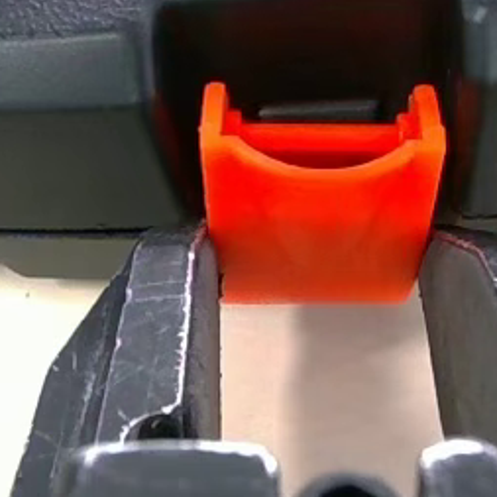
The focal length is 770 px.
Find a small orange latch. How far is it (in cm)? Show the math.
Position in the image: (319, 207)
Endpoints: (205, 192), (437, 192)
Size in pixels = 437 − 205 = 232 px
True size ≈ 2.9 cm
Depth = focal length × true size ÷ size in pixels = 770 × 2.9 ÷ 232 = 9.6 cm
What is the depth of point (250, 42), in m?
0.10
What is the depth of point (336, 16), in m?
0.09
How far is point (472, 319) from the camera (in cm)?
8.6
